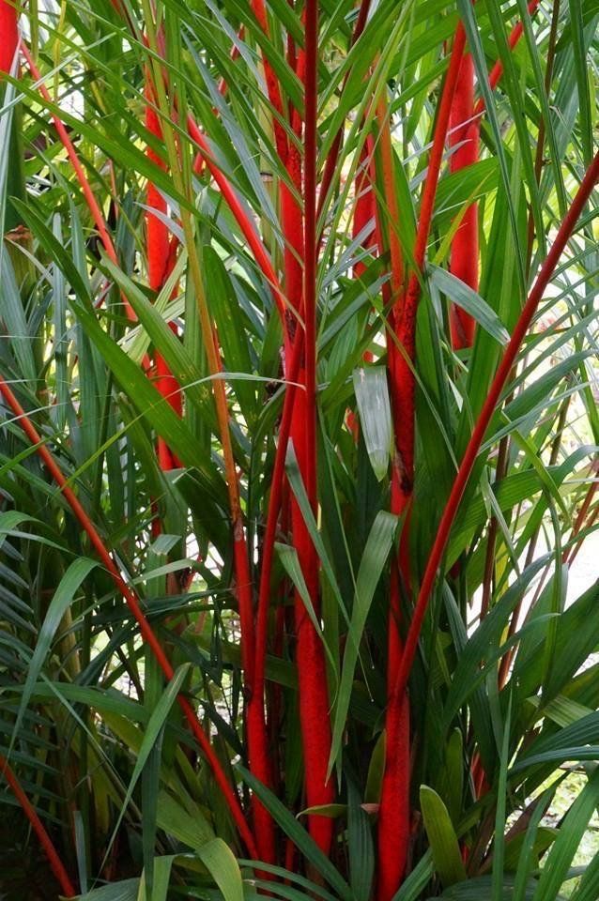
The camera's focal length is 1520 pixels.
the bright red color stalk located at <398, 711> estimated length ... 144 centimetres
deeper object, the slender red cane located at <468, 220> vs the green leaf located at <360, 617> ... the slender red cane
